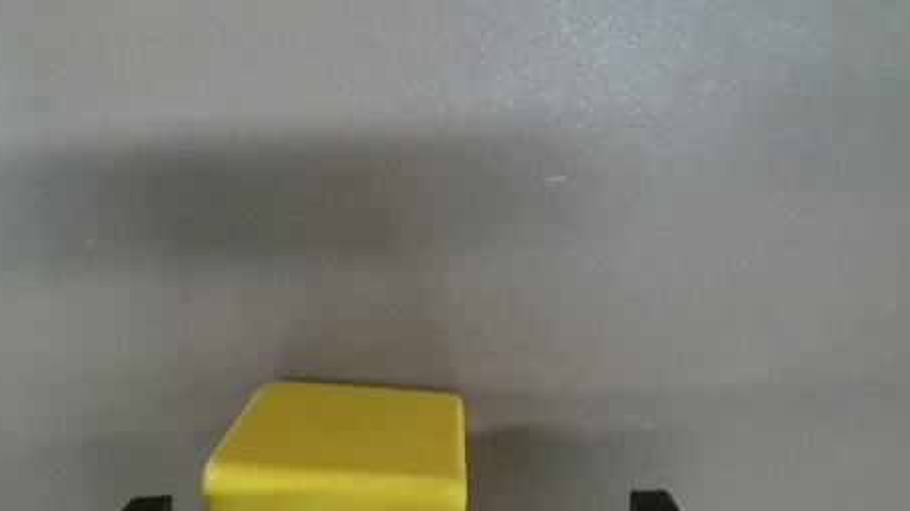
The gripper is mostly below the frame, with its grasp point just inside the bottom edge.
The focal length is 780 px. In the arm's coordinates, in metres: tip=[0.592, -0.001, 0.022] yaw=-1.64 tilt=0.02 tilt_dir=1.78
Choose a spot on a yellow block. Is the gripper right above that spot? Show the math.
Yellow block: pixel (336, 482)
Where the gripper would land: (403, 507)
Error right in the picture ≈ -0.010 m
Error up in the picture ≈ 0.018 m
Picture right, in the arm's axes = (cos(yaw), sin(yaw)) = (cos(-1.64), sin(-1.64)) = (-0.069, -0.998)
Picture up, in the arm's axes = (-sin(yaw), cos(yaw)) = (0.998, -0.069)
Move = error right * picture right + error up * picture up = -0.010 * (-0.069, -0.998) + 0.018 * (0.998, -0.069) = (0.019, 0.009) m
Goal = tip + move = (0.592, -0.001) + (0.019, 0.009) = (0.611, 0.008) m
Length of the move = sqrt(0.019^2 + 0.009^2) = 0.021 m
Lined up (within 0.02 m)? 0.021 >= 0.02, so no
